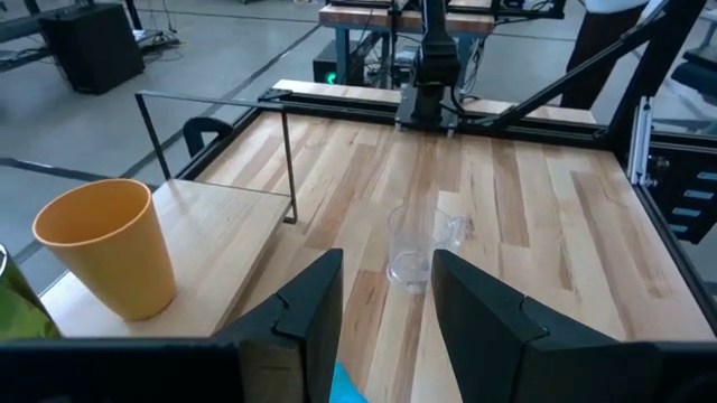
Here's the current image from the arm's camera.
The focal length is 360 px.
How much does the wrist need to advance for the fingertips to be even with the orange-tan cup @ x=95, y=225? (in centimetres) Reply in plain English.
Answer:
20.7 cm from the fingertips.
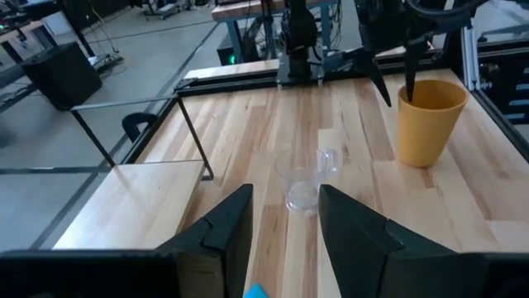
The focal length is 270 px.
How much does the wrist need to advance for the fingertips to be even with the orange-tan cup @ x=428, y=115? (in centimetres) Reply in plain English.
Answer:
26.8 cm from the fingertips.
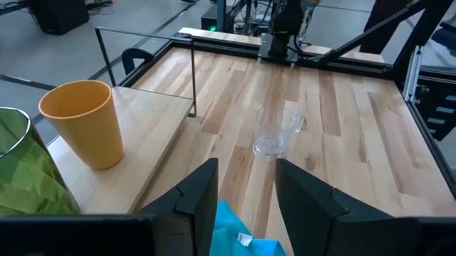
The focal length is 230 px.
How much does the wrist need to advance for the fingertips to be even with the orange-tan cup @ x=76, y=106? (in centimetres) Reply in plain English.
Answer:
23.0 cm from the fingertips.
